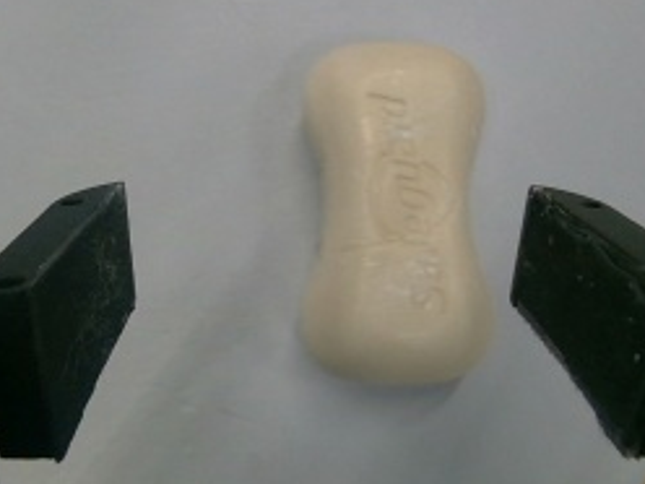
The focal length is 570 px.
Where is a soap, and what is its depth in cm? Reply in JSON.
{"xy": [399, 212], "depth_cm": 14.3}
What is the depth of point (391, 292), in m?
0.14
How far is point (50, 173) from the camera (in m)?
0.17
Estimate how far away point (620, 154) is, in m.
0.18
